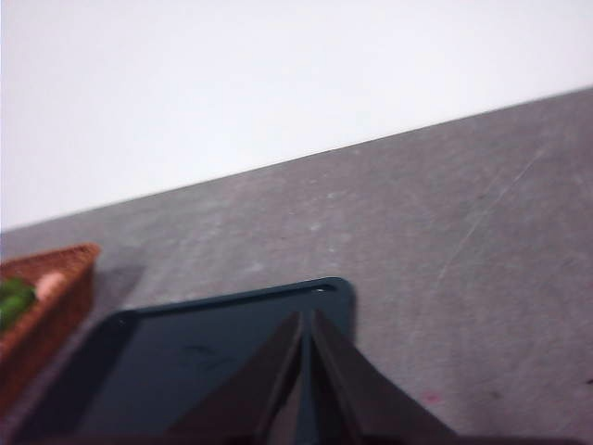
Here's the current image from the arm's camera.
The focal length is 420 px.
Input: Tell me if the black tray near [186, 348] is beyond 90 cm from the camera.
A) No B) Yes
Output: A
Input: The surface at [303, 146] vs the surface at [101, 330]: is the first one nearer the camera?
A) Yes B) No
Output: B
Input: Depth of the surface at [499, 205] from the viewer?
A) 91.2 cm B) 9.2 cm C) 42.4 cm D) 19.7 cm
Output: C
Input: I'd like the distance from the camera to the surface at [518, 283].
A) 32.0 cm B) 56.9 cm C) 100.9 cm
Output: A
